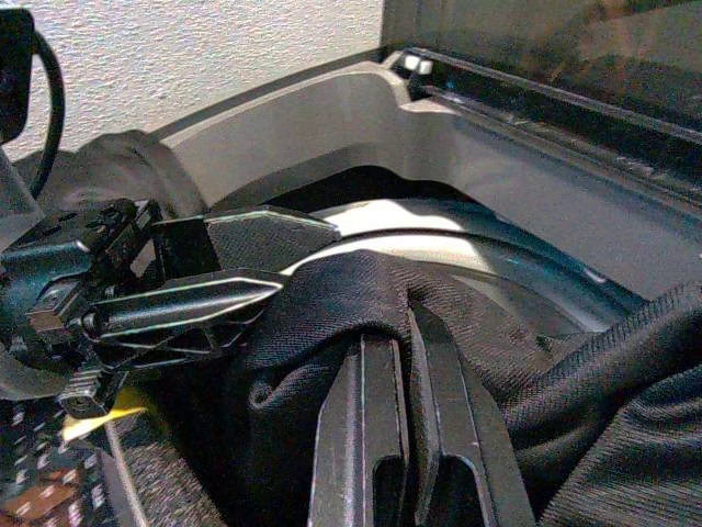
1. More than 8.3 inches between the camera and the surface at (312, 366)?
Nope.
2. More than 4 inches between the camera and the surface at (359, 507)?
Nope.
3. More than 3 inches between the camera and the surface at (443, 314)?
Yep.
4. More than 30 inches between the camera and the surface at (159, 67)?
Nope.
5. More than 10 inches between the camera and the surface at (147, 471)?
Nope.
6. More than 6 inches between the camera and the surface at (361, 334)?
Nope.
